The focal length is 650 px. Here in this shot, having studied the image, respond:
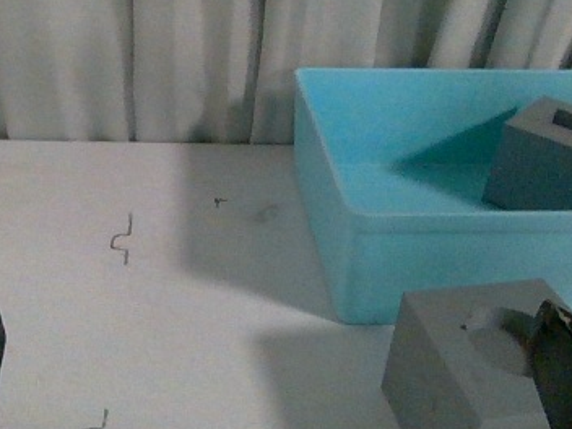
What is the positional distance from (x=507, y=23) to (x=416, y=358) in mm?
393

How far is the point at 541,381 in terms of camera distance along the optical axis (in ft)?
0.348

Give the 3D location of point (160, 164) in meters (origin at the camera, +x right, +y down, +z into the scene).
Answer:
(-0.124, -0.049, 0.628)

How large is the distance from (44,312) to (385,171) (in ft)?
1.167

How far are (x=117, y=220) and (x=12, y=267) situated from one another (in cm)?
9.9

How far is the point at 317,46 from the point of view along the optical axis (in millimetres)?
608

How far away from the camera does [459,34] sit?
63.1 centimetres

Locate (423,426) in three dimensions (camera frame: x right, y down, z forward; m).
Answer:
(0.074, 0.116, 0.378)

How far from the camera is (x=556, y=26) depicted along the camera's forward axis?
0.635 meters

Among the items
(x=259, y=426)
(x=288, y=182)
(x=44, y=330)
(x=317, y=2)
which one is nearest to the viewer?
(x=259, y=426)

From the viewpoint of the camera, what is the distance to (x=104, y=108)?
24.68 inches

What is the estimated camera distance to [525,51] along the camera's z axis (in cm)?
65.0

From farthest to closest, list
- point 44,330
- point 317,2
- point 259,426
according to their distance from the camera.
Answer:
point 317,2
point 44,330
point 259,426

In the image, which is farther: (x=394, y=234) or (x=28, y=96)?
(x=28, y=96)

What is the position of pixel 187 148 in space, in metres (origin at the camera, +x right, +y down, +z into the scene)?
(-0.102, -0.068, 0.660)

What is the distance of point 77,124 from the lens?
634mm

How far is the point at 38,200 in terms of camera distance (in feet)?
1.838

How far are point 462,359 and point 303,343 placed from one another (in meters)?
0.136

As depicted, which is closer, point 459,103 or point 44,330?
point 44,330

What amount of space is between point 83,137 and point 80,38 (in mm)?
112

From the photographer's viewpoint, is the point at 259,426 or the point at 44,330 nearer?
the point at 259,426

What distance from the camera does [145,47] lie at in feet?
1.928

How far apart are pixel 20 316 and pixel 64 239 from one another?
0.089m
